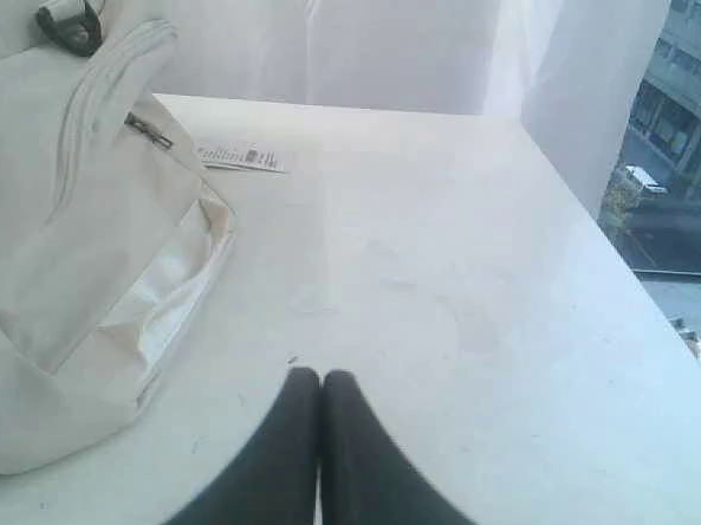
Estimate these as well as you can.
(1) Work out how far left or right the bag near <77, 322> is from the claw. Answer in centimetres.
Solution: 13.0 cm to the left
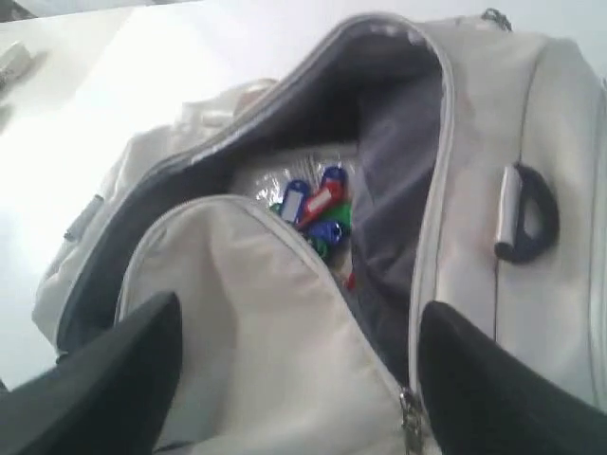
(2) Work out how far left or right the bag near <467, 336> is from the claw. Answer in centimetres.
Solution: 3.4 cm to the right
